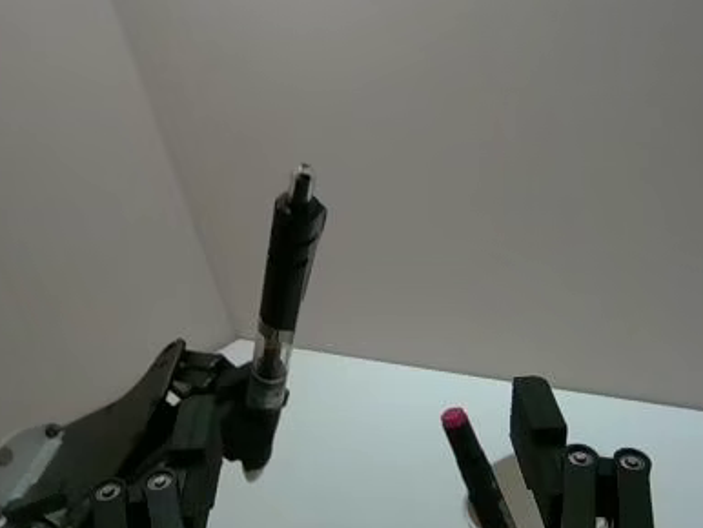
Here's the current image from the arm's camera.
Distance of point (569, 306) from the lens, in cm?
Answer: I'd say 66cm.
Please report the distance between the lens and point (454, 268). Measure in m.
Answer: Roughly 0.73m from the viewpoint.
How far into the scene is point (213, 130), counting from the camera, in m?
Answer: That's 0.90m.
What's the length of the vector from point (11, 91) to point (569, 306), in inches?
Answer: Roughly 25in.
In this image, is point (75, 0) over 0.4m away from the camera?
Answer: yes
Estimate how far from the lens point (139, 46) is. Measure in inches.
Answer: I'd estimate 36in.
